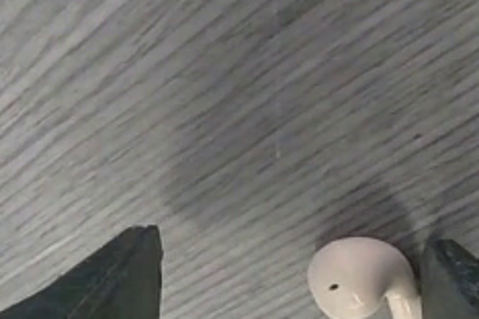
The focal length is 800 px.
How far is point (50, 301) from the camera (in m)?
0.108
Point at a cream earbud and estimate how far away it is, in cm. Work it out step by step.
Location: (355, 272)
Endpoints: (365, 318), (400, 251)
Apparent span = sqrt((400 - 365)**2 + (318 - 251)**2) = 76 px
Physical span ~ 1.5 cm
Distance from the camera = focal length * physical span / apparent span = 800 * 1.5 / 76 = 15.8 cm
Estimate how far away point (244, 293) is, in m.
0.163
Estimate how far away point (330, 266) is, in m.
0.155
